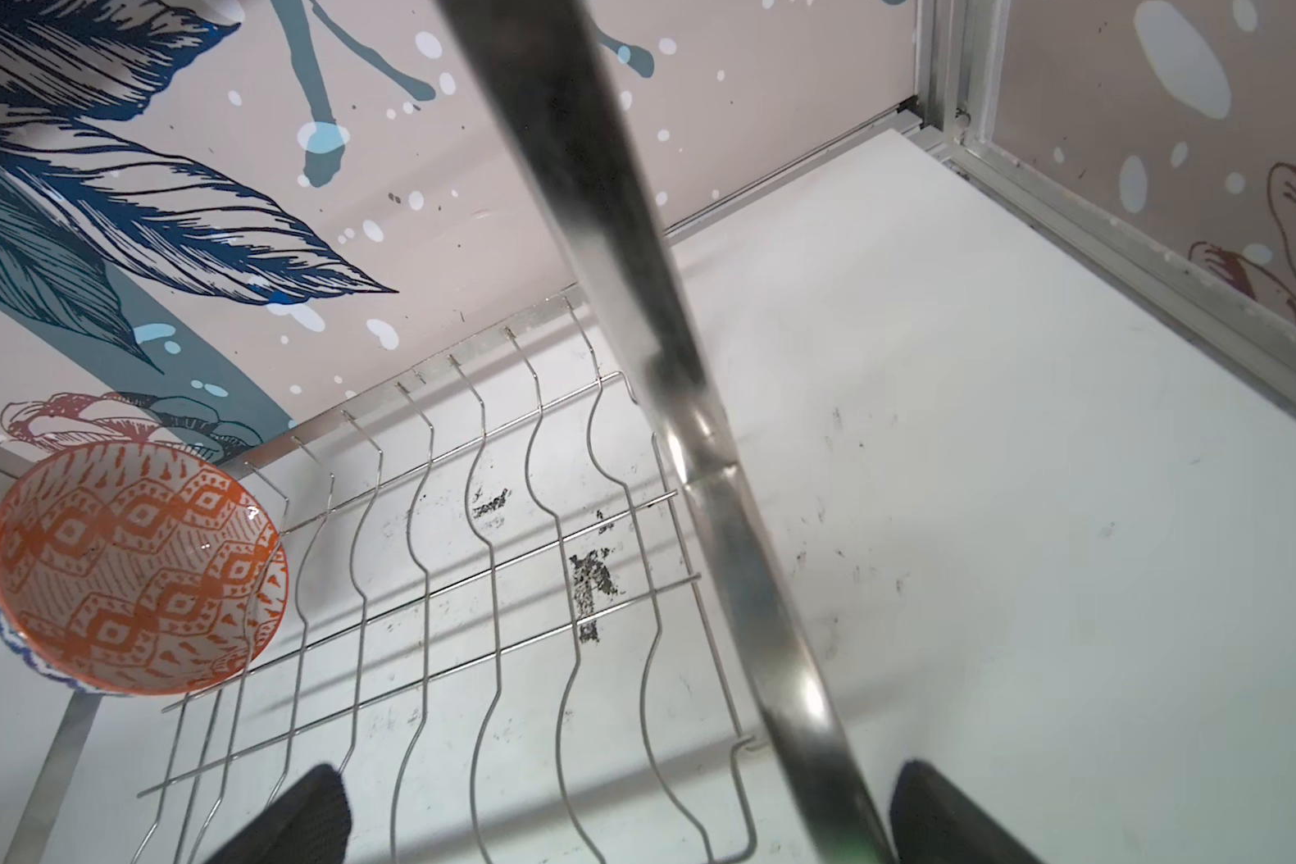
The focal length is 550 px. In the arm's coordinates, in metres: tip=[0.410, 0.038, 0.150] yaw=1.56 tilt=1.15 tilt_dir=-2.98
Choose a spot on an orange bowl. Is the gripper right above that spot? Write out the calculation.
Orange bowl: pixel (139, 569)
Going straight down, the gripper lands at: (750, 857)
Gap right in the image ≈ -0.256 m
Gap up in the image ≈ 0.109 m
Image right, in the arm's axes = (cos(yaw), sin(yaw)) = (cos(1.56), sin(1.56)) = (0.011, 1.000)
Image up, in the arm's axes = (-sin(yaw), cos(yaw)) = (-1.000, 0.011)
Move = gap right × image right + gap up × image up = -0.256 × (0.011, 1.000) + 0.109 × (-1.000, 0.011) = (-0.112, -0.255) m
Goal = tip + move = (0.410, 0.038) + (-0.112, -0.255) = (0.298, -0.217) m
Length of the move = √((-0.112)² + (-0.255)²) = 0.279 m
Lined up (within 0.02 m)? 0.279 ≥ 0.02, so no
